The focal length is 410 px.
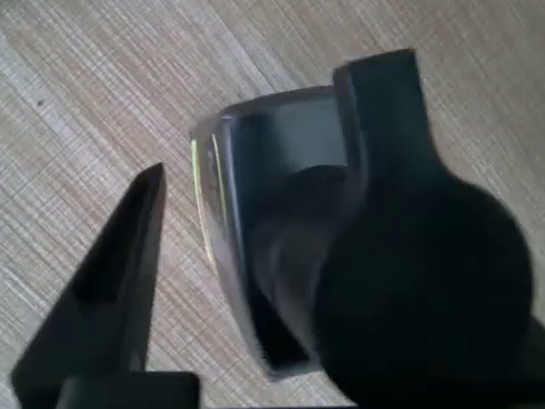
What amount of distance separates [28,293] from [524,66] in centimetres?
25.2

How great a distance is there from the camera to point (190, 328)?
0.184 meters

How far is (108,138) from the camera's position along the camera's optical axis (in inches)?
6.45

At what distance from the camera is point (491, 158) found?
0.210 m

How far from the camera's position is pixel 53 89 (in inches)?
6.14

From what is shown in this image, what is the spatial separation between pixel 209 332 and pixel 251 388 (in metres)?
0.036

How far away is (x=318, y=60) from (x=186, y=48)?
0.058 meters

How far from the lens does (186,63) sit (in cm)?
16.8

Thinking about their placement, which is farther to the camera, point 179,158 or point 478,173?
point 478,173

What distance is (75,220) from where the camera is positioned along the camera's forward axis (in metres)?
0.165

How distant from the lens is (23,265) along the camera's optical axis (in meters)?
0.162

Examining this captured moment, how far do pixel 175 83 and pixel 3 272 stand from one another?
108mm

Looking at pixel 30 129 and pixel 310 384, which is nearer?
pixel 30 129

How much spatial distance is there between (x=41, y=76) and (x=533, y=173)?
0.767ft

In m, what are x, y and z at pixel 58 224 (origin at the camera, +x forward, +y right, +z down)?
(0.163, -0.090, 0.008)

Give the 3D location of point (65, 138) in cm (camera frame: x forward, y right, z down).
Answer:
(16.0, -8.5, -2.7)

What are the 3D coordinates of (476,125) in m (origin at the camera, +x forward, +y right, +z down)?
(0.206, 0.097, -0.038)

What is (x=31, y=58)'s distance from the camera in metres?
0.152

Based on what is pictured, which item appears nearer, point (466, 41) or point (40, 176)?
point (40, 176)

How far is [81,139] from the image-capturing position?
161 millimetres

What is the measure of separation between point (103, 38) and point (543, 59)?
0.678 feet
